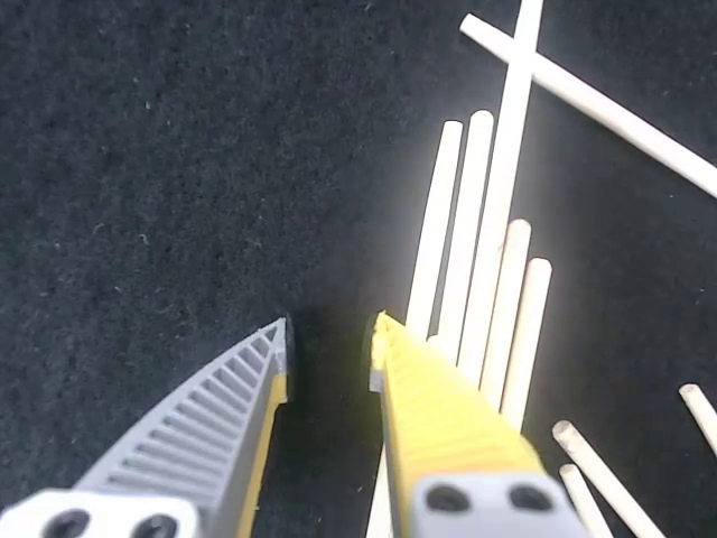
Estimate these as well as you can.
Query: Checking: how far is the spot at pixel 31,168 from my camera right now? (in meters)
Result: About 0.118 meters.
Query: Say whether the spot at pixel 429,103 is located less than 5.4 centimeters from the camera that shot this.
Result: No.
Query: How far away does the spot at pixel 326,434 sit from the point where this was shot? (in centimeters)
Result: About 12.5 centimeters.
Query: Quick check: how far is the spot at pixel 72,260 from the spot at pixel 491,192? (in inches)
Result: About 4.0 inches.
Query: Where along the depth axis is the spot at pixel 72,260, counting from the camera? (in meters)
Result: About 0.119 meters.
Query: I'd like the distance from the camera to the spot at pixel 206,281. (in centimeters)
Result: About 12.2 centimeters.
